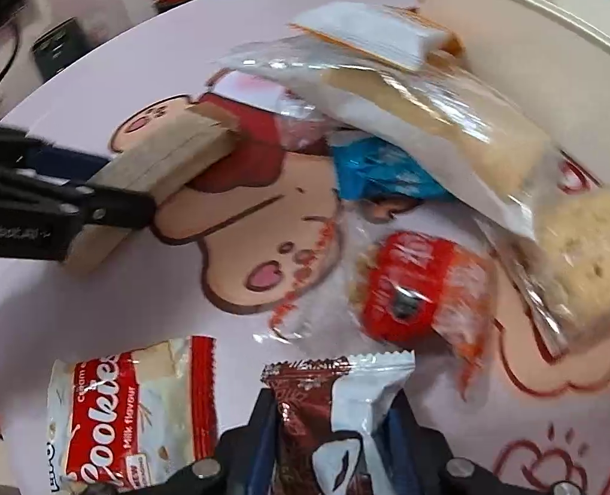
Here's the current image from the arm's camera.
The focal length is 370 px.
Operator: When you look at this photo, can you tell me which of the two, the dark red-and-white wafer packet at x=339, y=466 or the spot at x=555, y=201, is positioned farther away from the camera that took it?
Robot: The spot at x=555, y=201 is the farther one.
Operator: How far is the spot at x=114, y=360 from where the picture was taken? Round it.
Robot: About 5 inches.
